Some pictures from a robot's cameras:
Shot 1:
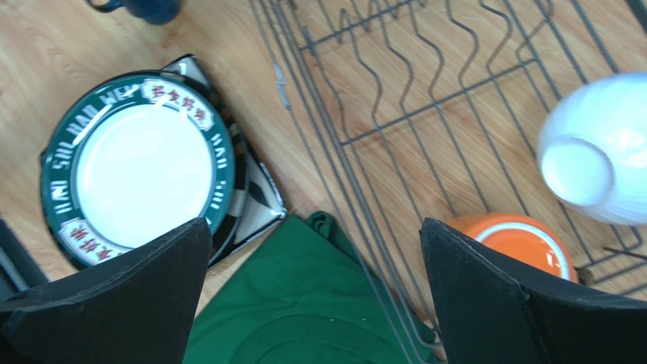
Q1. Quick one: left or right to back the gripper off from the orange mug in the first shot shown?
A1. left

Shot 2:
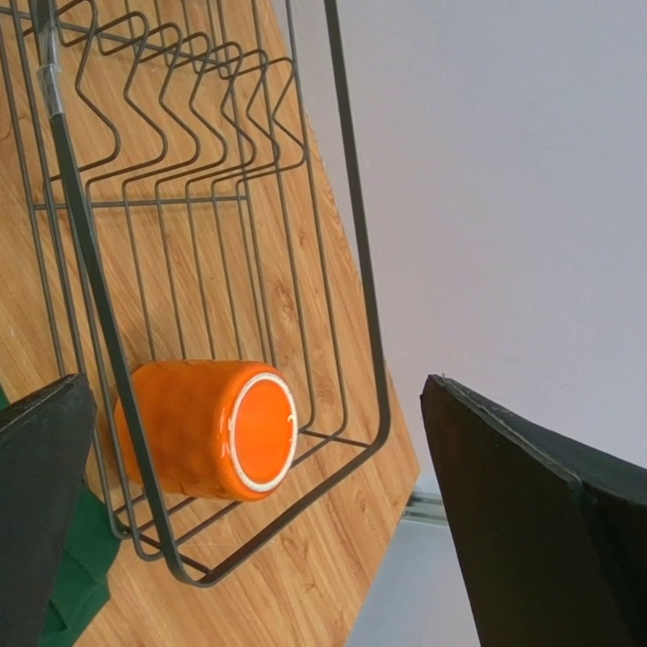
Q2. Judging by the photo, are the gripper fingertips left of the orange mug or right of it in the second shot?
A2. right

